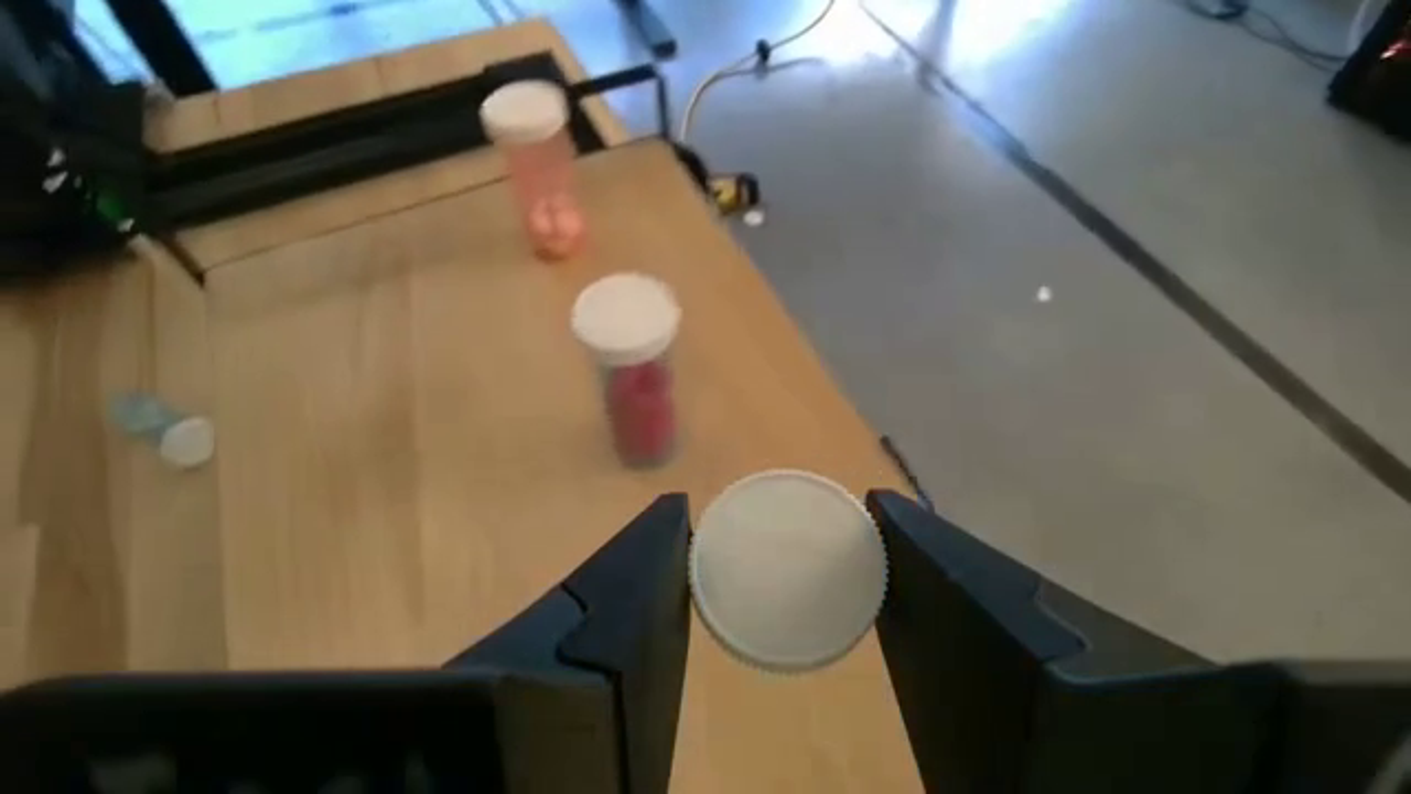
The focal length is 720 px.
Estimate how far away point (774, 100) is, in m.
2.048
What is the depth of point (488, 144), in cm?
56.1
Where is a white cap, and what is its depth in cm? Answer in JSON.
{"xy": [785, 548], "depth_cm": 9.3}
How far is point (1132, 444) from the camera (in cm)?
137.9
